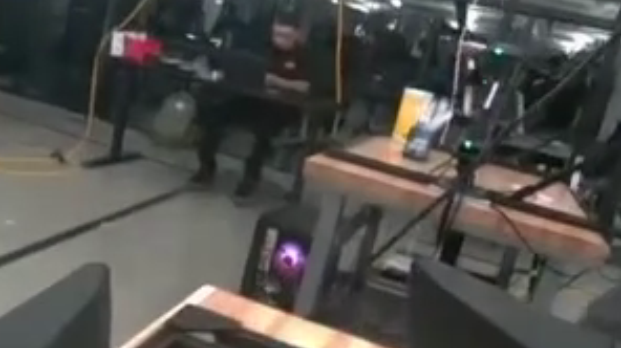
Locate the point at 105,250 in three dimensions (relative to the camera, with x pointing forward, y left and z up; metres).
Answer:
(3.105, 0.965, -0.361)

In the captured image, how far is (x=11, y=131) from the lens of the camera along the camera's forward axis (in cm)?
471.5

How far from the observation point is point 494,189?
198.4cm

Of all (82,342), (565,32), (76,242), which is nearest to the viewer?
(82,342)

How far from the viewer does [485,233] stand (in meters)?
1.756

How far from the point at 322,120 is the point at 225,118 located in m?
0.646

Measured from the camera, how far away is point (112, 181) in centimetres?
417.4

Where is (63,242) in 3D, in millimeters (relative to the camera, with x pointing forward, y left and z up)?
(3052, 1152, -319)

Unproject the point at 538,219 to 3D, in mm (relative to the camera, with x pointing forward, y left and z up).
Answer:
(1775, -549, -110)

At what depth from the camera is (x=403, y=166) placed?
6.806ft

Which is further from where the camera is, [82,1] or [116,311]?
[82,1]

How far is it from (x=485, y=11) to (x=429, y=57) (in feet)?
1.461

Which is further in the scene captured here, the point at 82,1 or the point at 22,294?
the point at 82,1

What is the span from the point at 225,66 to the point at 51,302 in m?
4.212

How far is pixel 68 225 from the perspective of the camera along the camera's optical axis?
3271mm

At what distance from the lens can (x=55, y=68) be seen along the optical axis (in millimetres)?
5032

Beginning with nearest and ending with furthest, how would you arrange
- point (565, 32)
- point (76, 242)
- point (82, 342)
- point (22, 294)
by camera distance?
point (82, 342)
point (22, 294)
point (76, 242)
point (565, 32)

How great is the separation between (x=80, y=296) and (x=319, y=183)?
69.21 inches

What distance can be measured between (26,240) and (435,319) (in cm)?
316.3

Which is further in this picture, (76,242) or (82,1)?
(82,1)

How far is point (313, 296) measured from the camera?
199.3cm

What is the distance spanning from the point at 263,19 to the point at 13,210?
225.2 cm

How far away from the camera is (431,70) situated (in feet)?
15.193
